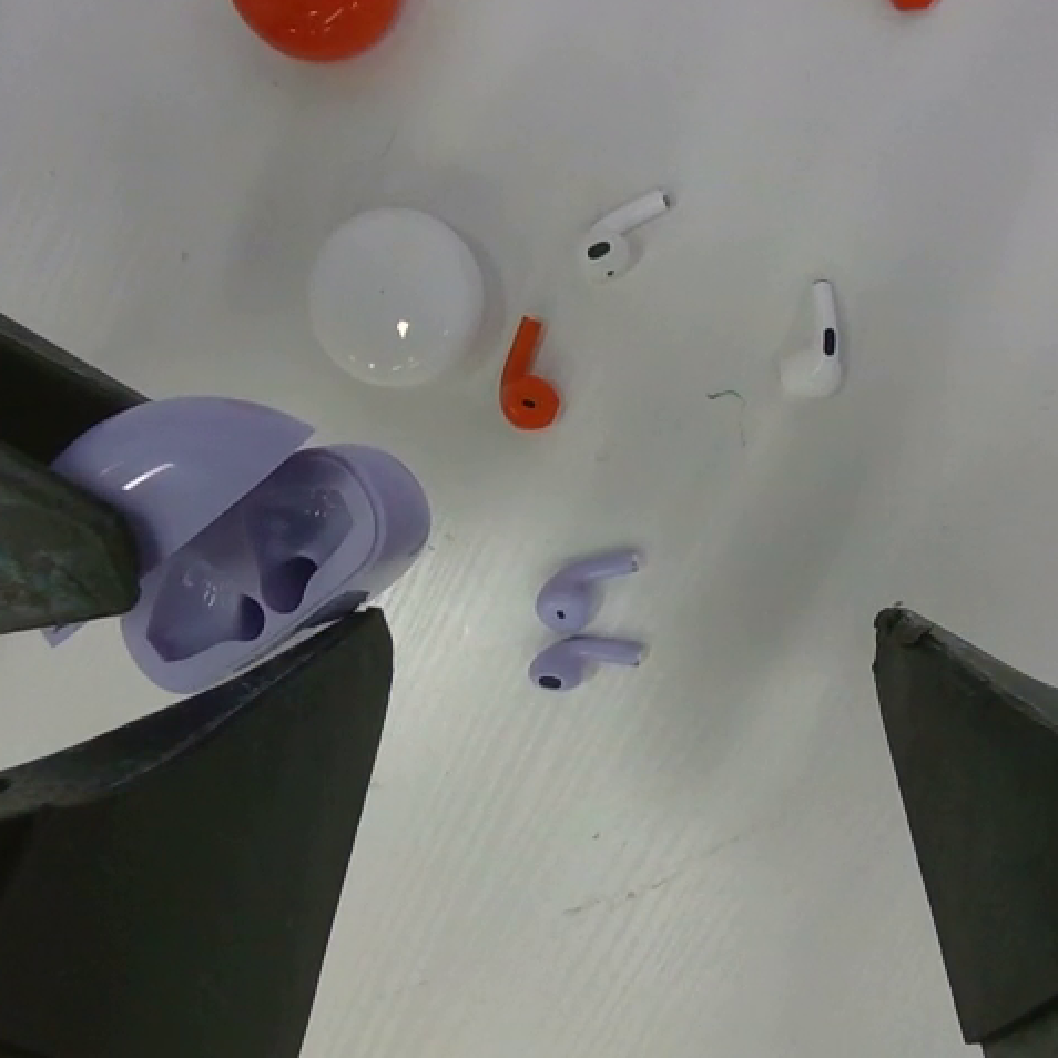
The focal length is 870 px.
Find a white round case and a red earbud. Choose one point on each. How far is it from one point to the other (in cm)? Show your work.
White round case: pixel (395, 296), depth ≈ 23.4 cm
Red earbud: pixel (522, 378), depth ≈ 24.6 cm
Offset across the image ≈ 3.8 cm
Depth offset = 24.6 - 23.4 = 1.2 cm
Distance = √(offset across the image² + depth offset²) = √(3.8² + 1.2²) = 4.0 cm
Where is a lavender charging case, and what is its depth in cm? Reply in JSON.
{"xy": [267, 560], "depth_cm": 12.8}
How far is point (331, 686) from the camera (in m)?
0.121
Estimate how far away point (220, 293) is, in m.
0.258
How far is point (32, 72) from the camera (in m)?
0.257
